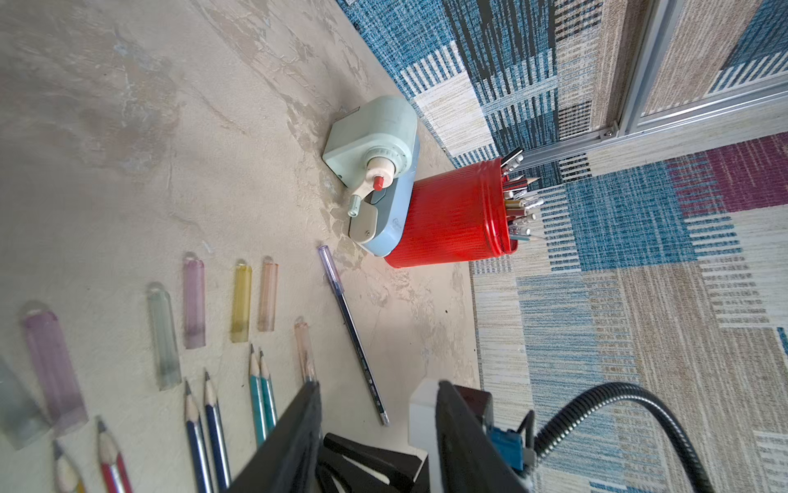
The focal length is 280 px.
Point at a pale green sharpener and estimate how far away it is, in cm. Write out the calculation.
Position in the image: (373, 132)
Edge pixels: (337, 176), (412, 108)
Span in pixels = sqrt((412 - 337)**2 + (176 - 108)**2) = 101 px
Real span ~ 9.7 cm
Distance = focal length * real span / span in pixels = 280 * 9.7 / 101 = 26.9 cm
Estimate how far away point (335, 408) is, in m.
0.079
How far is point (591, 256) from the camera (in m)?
0.645
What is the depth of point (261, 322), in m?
0.196
